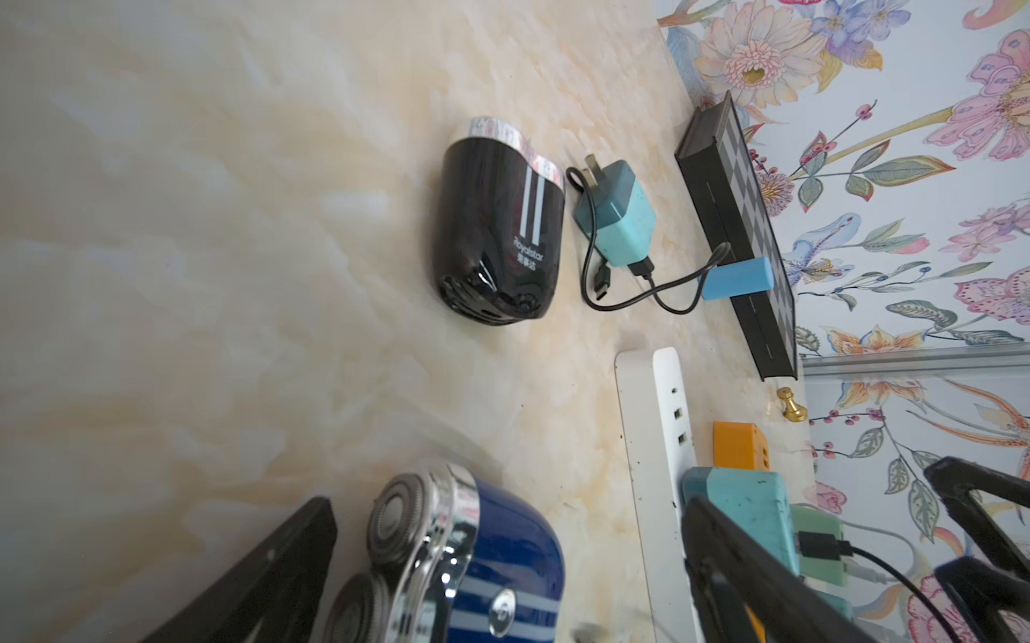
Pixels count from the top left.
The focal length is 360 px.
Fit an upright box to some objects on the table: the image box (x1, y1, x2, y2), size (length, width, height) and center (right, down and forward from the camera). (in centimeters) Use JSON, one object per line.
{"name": "black electric shaver", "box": [433, 117, 564, 325], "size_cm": [6.5, 4.4, 3.4], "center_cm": [-1.0, -3.2, 13.8]}

